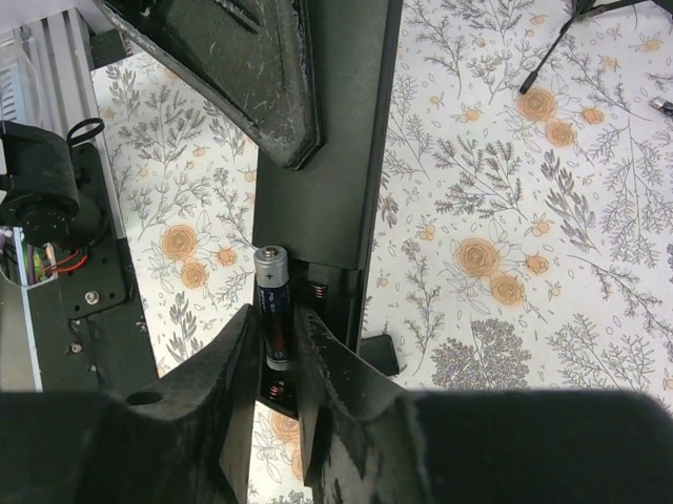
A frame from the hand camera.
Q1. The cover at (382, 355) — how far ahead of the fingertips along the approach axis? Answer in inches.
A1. ~4.7 in.

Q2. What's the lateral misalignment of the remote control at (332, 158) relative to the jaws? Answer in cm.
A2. 1.6 cm right.

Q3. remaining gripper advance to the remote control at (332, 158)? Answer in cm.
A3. ~1.9 cm.

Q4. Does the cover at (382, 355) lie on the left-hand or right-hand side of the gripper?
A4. Right.

